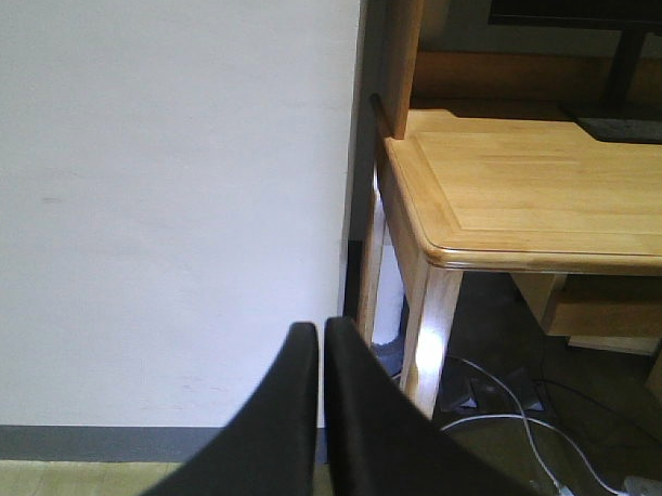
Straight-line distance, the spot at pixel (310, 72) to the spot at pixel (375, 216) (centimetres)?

37.3

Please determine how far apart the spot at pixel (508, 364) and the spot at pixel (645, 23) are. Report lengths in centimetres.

93.3

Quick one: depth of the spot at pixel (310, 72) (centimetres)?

71.8

